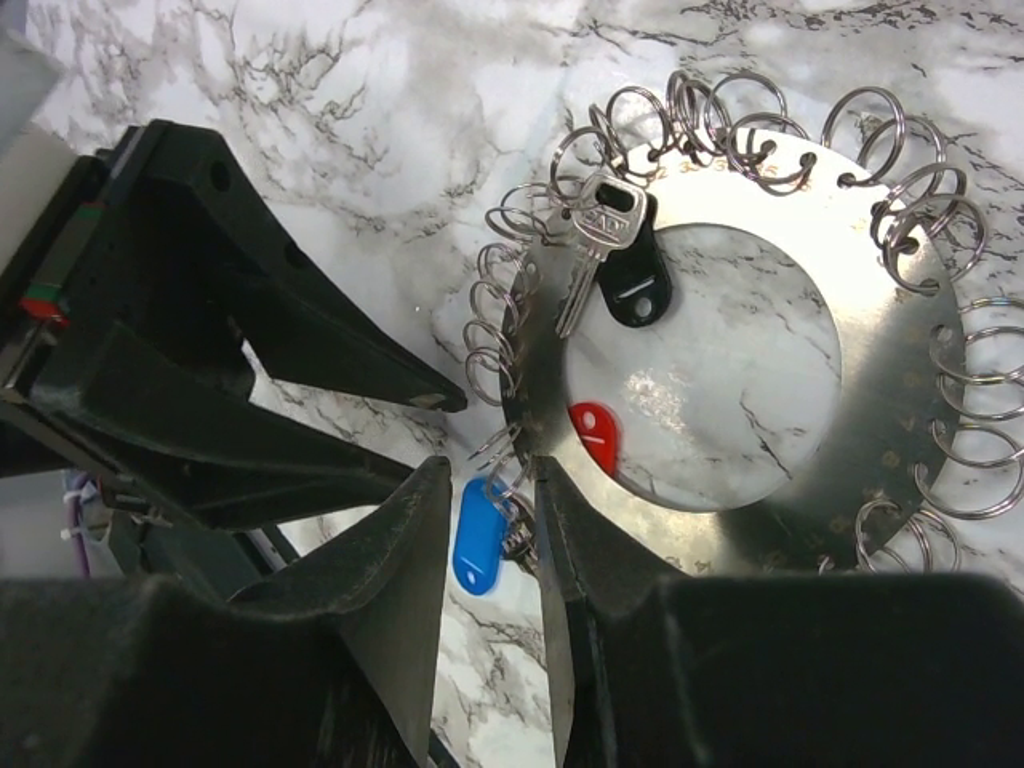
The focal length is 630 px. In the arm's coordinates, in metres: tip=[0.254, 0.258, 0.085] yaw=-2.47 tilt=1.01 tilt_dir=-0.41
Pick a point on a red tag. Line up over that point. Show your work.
Red tag: pixel (596, 424)
Going straight down, the gripper lands at: (628, 441)
Offset right in the picture ≈ -0.011 m
Offset up in the picture ≈ 0.005 m
Picture right, in the arm's axes = (cos(yaw), sin(yaw)) = (cos(-2.47), sin(-2.47)) = (-0.783, -0.622)
Picture up, in the arm's axes = (-sin(yaw), cos(yaw)) = (0.622, -0.783)
Move = offset right * picture right + offset up * picture up = -0.011 * (-0.783, -0.622) + 0.005 * (0.622, -0.783) = (0.012, 0.003) m
Target = tip + move = (0.254, 0.258) + (0.012, 0.003) = (0.266, 0.261) m
Length of the move = sqrt(0.012^2 + 0.003^2) = 0.012 m
Lined up before moving (within 0.02 m)? 0.012 < 0.02, so yes
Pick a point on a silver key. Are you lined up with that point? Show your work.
Silver key: pixel (605, 228)
Going straight down, the gripper lands at: (628, 441)
Offset right in the picture ≈ -0.005 m
Offset up in the picture ≈ 0.069 m
Picture right, in the arm's axes = (cos(yaw), sin(yaw)) = (cos(-2.47), sin(-2.47)) = (-0.783, -0.622)
Picture up, in the arm's axes = (-sin(yaw), cos(yaw)) = (0.622, -0.783)
Move = offset right * picture right + offset up * picture up = -0.005 * (-0.783, -0.622) + 0.069 * (0.622, -0.783) = (0.047, -0.051) m
Target = tip + move = (0.254, 0.258) + (0.047, -0.051) = (0.301, 0.207) m
Length of the move = sqrt(0.047^2 + (-0.051)^2) = 0.069 m
Lined up (within 0.02 m)? 0.069 >= 0.02, so no
